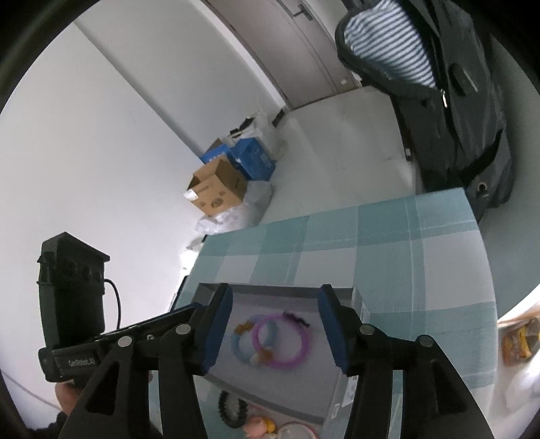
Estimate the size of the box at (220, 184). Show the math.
Actual span ~ 29.1 cm
Edge pixels: (197, 207), (236, 170)
Apparent span = sqrt((236 - 197)**2 + (207 - 170)**2) = 54 px
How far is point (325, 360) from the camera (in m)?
0.156
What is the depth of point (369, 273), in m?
0.190
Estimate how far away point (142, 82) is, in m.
0.839
